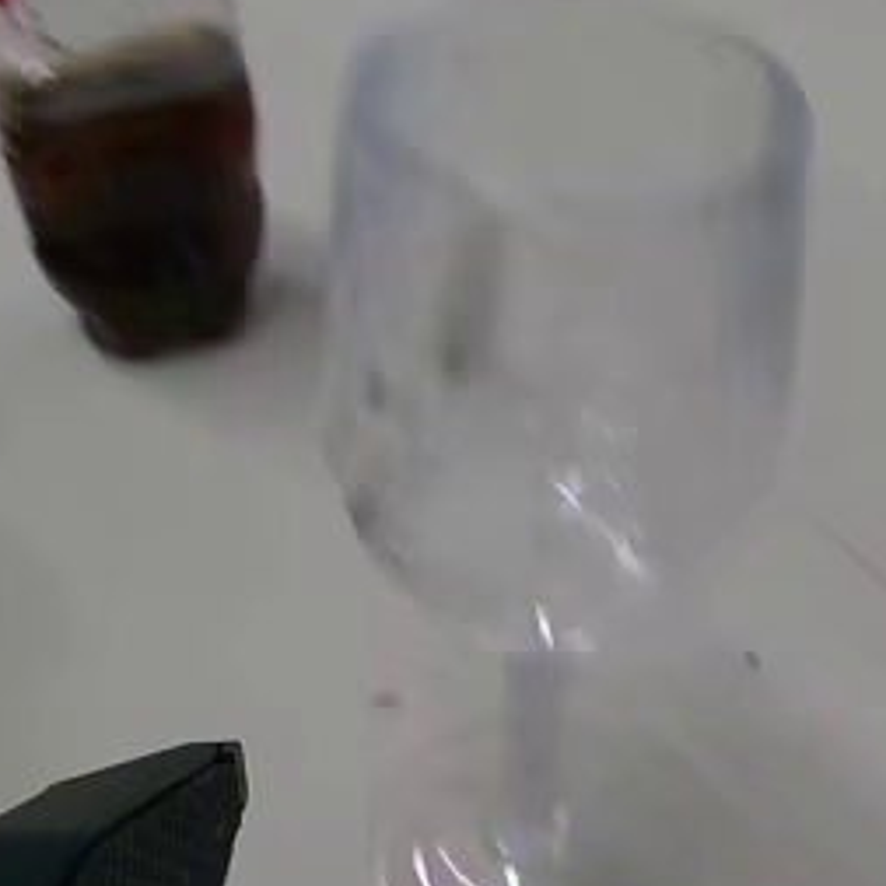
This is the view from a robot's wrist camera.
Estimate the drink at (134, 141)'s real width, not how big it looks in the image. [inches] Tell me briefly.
A gripper closing on the drink at (134, 141) needs an opening of about 2.4 inches.
